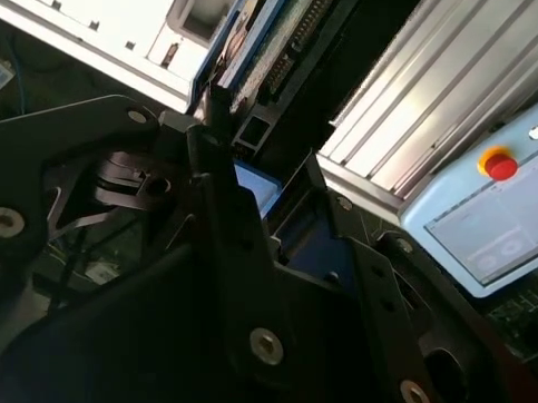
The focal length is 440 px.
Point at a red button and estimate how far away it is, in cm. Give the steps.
Position in the image: (500, 165)
Endpoints: (491, 177), (510, 157)
Span in the image = √((510 − 491)² + (177 − 157)²) = 28 px
Real span ≈ 2.8 cm
Depth = focal length × real span / span in the image = 440 × 2.8 / 28 = 44.0 cm
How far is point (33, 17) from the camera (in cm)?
43.7
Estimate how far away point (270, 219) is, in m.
0.142
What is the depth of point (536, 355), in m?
1.939
